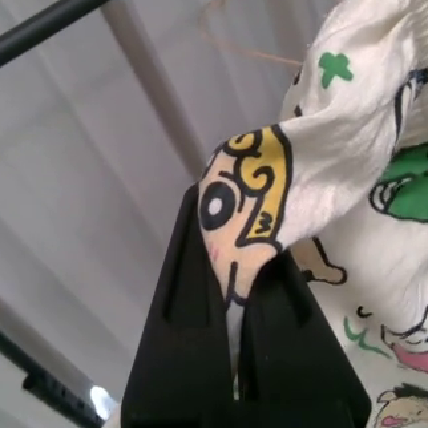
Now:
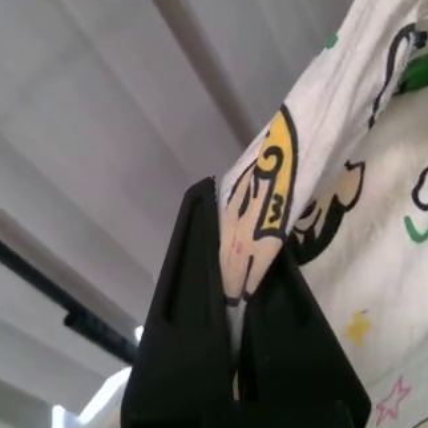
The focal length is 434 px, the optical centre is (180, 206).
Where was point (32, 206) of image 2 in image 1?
out of view
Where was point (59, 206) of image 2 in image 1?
[24, 261]
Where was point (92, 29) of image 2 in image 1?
[72, 95]
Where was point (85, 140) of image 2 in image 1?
[56, 197]
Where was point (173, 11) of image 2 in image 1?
[150, 82]
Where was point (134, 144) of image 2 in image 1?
[104, 203]
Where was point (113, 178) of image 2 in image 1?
[81, 235]
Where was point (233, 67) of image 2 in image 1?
[203, 135]
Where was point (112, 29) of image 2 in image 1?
[91, 96]
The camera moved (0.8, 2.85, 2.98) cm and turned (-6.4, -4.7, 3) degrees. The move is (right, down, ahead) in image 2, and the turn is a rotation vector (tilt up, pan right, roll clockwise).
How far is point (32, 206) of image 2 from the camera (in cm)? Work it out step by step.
In image 1: out of view, so can't triangulate
Estimated depth ≈ 94.5 cm
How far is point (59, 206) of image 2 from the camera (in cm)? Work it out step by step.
In image 1: (24, 261)
Lens distortion: small
With the camera's turn undone = (24, 261) rotated by (6.4, 4.7, -3) degrees = (66, 218)
Disparity in y = 218 - 206 = 12 px
Pixels from centre = 218 - 206 = 12 px
Depth = (focal length * move down - pixels from centre * move ahead) / disparity = (434 * 2.85 - 12 * 2.98) / 12 = (1236.9 - 35.76) / 12 = 1201.14 / 12 = 100.1 cm
